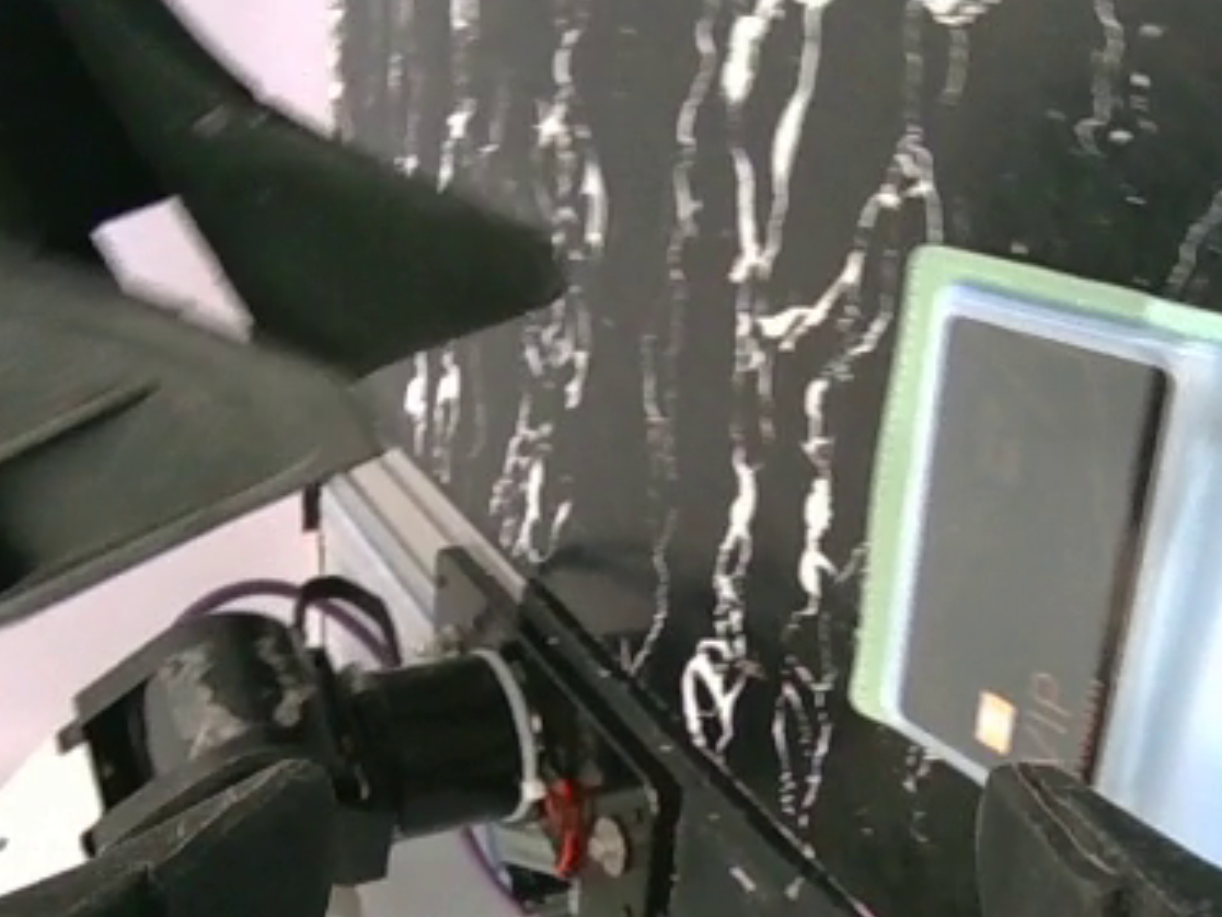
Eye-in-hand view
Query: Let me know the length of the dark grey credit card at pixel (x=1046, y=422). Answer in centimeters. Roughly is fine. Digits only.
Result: 8
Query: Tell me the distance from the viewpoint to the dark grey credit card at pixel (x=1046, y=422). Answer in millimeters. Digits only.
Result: 230
